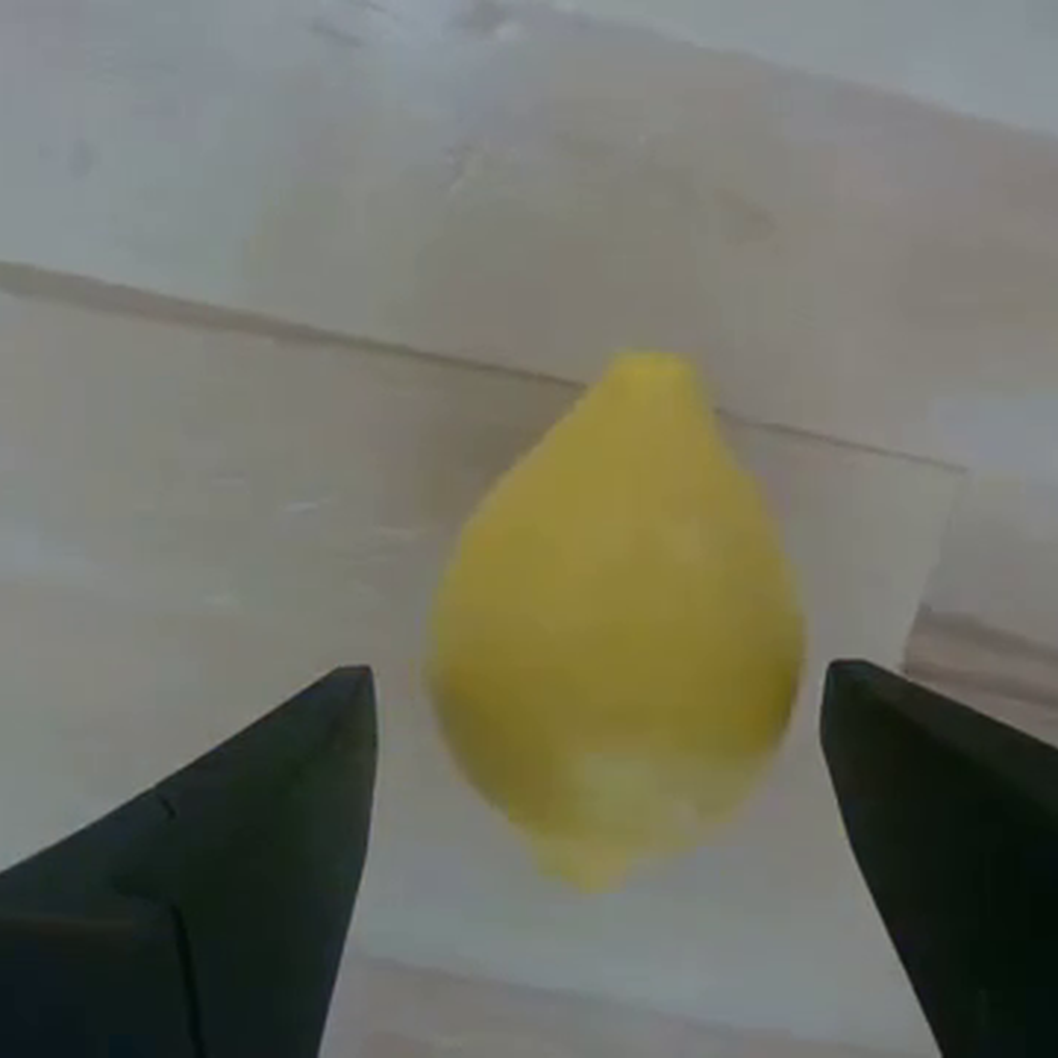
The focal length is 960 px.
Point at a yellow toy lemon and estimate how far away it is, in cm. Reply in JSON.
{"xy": [618, 621], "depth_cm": 9.6}
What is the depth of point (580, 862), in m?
0.106
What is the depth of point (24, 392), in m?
0.123
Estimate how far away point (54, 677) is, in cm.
13.4
